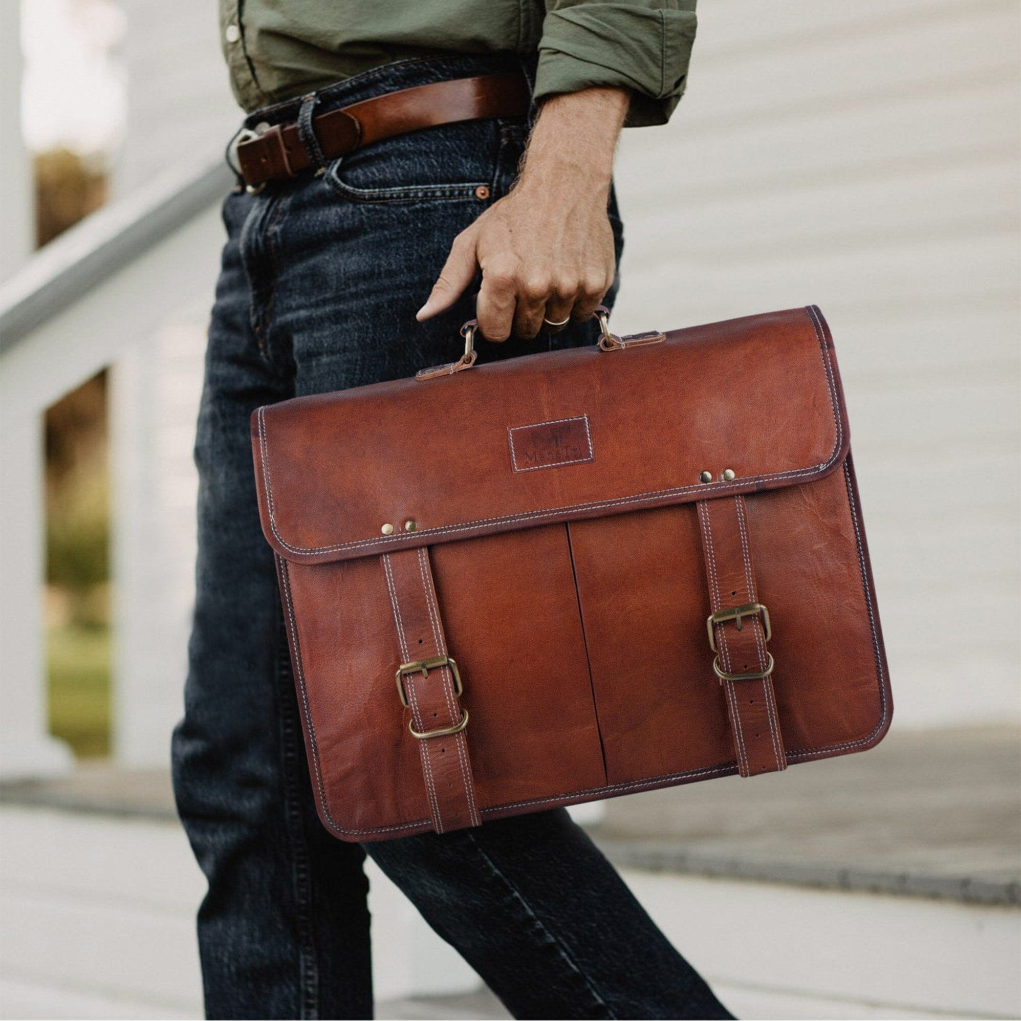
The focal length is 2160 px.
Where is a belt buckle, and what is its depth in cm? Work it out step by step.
Position in the image: (425, 673)
Endpoints: (421, 659), (443, 736)
Span in pixels = √((443 − 421)² + (736 − 659)²) = 80 px
Physical span ≈ 5.1 cm
Depth = focal length × physical span / span in pixels = 2160 × 5.1 / 80 = 137.7 cm
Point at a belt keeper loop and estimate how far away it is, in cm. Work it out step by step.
Position in the image: (310, 133)
Endpoints: (304, 96), (318, 177)
Span in pixels = √((318 − 304)² + (177 − 96)²) = 82 px
Physical span ≈ 5.6 cm
Depth = focal length × physical span / span in pixels = 2160 × 5.6 / 82 = 147.5 cm
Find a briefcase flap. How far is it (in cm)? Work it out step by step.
Position in the image: (550, 437)
Endpoints: (260, 490), (840, 392)
Span in pixels = √((840 − 260)² + (490 − 392)²) = 588 px
Physical span ≈ 38.7 cm
Depth = focal length × physical span / span in pixels = 2160 × 38.7 / 588 = 142.2 cm
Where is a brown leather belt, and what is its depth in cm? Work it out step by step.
Position in the image: (380, 123)
Endpoints: (239, 161), (527, 82)
Span in pixels = √((527 − 239)² + (161 − 82)²) = 299 px
Physical span ≈ 20.2 cm
Depth = focal length × physical span / span in pixels = 2160 × 20.2 / 299 = 145.9 cm
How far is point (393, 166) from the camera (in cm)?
145.4
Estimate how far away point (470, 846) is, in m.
1.445
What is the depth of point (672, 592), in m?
1.402
